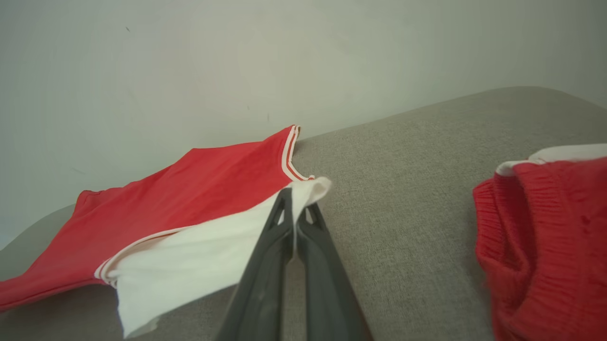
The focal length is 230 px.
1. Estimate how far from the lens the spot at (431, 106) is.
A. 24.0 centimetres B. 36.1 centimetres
B
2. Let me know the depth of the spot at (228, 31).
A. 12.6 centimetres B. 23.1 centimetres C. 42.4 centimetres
C
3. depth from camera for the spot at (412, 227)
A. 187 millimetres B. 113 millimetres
A
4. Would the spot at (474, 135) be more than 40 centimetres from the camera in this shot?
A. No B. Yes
A
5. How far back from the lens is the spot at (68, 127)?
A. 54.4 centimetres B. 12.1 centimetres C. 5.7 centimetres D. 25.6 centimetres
A
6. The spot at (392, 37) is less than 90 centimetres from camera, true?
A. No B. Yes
B
